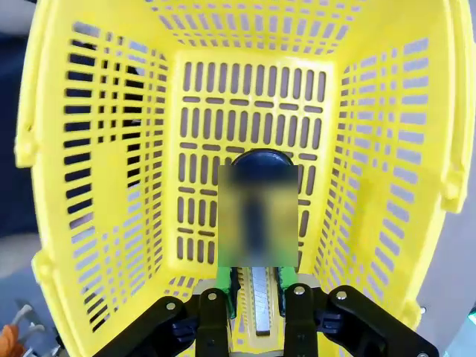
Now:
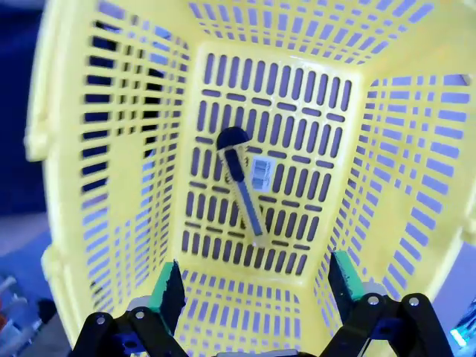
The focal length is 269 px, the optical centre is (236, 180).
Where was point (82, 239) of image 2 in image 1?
[70, 244]
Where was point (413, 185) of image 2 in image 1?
[388, 161]
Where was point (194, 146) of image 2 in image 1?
[179, 152]
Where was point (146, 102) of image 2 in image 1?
[125, 111]
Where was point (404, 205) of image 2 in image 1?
[383, 183]
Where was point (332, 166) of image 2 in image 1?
[315, 157]
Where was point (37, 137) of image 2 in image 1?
[23, 145]
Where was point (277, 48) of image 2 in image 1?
[248, 49]
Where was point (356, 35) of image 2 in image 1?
[316, 23]
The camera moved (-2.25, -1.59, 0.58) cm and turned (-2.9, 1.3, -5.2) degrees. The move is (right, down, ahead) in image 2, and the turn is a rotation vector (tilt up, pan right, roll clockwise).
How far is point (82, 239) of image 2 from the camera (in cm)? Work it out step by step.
Match in image 1: (70, 244)
Lens distortion: too large to triangulate
Estimated depth ≈ 16.5 cm
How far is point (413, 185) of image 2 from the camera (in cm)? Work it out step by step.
Match in image 1: (388, 161)
Lens distortion: too large to triangulate
Estimated depth ≈ 16.8 cm
